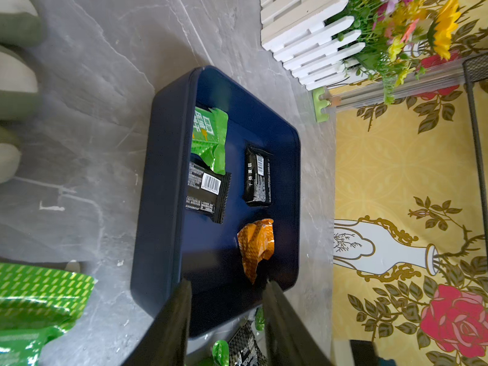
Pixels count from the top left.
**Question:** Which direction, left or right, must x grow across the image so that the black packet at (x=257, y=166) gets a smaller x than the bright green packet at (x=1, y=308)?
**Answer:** left

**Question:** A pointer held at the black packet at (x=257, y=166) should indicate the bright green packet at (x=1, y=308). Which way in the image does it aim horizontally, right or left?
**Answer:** left

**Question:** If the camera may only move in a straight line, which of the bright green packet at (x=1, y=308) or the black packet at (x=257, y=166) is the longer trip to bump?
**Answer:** the black packet

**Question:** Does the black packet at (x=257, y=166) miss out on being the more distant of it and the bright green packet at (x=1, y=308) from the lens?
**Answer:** no

